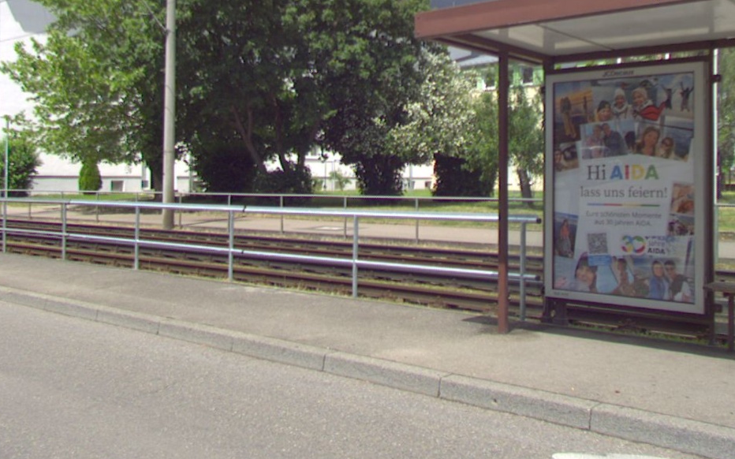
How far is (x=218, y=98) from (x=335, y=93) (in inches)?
157

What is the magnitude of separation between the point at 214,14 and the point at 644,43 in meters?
19.9

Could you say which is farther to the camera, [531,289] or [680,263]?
[531,289]

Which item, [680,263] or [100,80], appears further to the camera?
[100,80]

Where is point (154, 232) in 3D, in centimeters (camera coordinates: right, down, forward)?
(-602, 6, 2212)

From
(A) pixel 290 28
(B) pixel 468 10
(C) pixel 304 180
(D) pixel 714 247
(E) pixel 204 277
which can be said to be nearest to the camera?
(B) pixel 468 10

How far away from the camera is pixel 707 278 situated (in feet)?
19.5

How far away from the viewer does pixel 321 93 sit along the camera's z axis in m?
26.9

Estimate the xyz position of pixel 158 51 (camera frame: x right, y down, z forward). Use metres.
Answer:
(-6.75, -5.57, 24.82)

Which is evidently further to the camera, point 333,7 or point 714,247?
point 333,7

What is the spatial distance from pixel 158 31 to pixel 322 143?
9537mm

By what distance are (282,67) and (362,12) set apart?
480 centimetres

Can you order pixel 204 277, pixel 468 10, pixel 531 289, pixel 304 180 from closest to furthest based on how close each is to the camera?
1. pixel 468 10
2. pixel 531 289
3. pixel 204 277
4. pixel 304 180

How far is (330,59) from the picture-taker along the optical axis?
25648 millimetres

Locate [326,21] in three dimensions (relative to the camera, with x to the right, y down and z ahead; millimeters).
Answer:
(-1421, -7019, 26832)

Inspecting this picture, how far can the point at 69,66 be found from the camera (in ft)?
84.7

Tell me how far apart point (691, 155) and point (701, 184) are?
9.0 inches

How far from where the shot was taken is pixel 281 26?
24.8 m

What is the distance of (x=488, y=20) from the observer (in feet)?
17.1

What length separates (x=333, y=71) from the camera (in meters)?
25.1

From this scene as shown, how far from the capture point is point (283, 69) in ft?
84.5

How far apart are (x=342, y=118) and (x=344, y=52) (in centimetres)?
681

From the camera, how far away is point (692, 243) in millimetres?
6070
